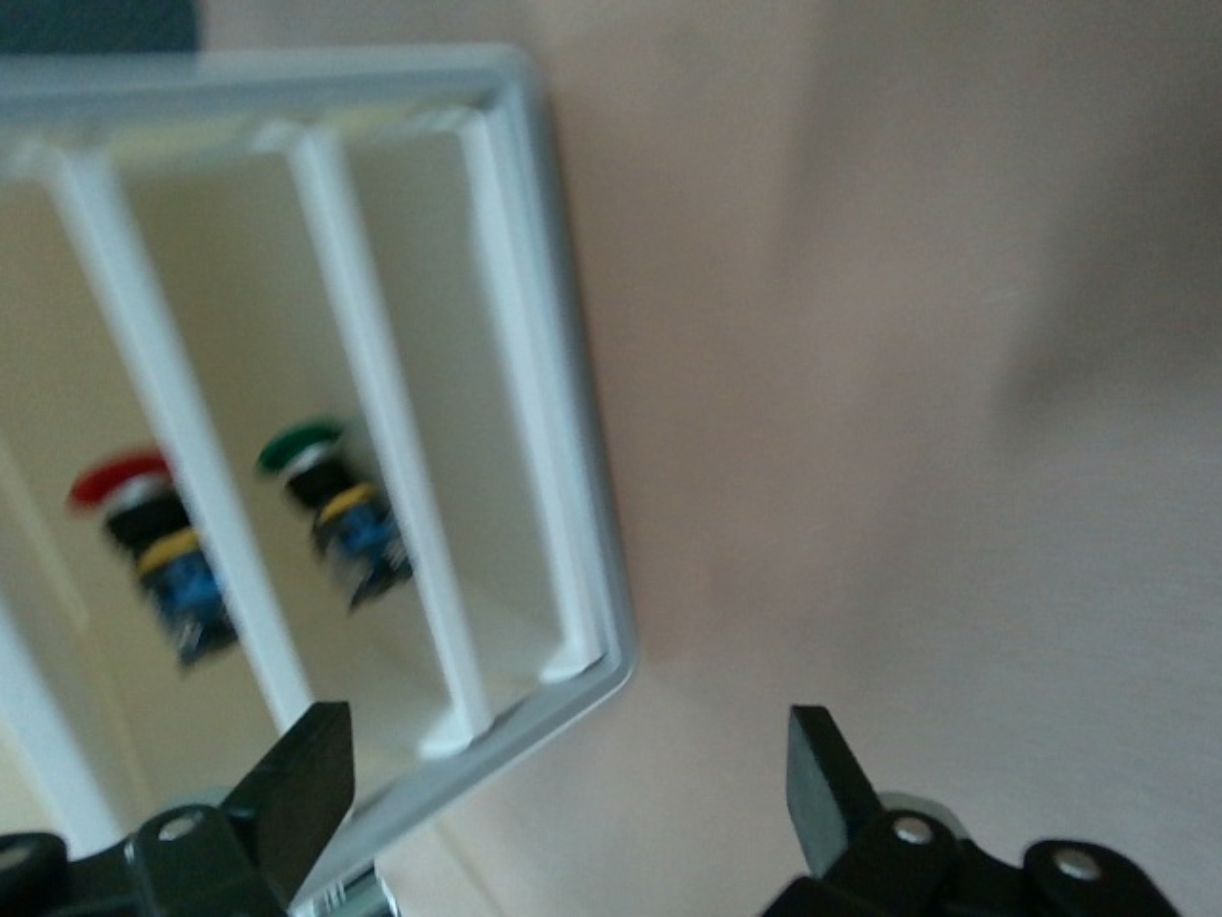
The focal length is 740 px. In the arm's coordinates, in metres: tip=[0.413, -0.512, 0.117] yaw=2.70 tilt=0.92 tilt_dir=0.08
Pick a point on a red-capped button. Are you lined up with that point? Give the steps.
Red-capped button: at (165, 533)
Spot straight below the gripper: (865, 537)
Gap right in the image ≈ -0.193 m
Gap up in the image ≈ -0.018 m
Image right, in the arm's axes = (cos(yaw), sin(yaw)) = (cos(2.70), sin(2.70)) = (-0.904, 0.427)
Image up, in the arm's axes = (-sin(yaw), cos(yaw)) = (-0.427, -0.904)
Move = gap right × image right + gap up × image up = -0.193 × (-0.904, 0.427) + (-0.018) × (-0.427, -0.904) = (0.182, -0.066) m
New position = tip + move = (0.413, -0.512) + (0.182, -0.066) = (0.595, -0.578) m
Distance to move = √(0.182² + (-0.066)²) = 0.194 m
Lined up (within 0.02 m)? 0.194 ≥ 0.02, so no
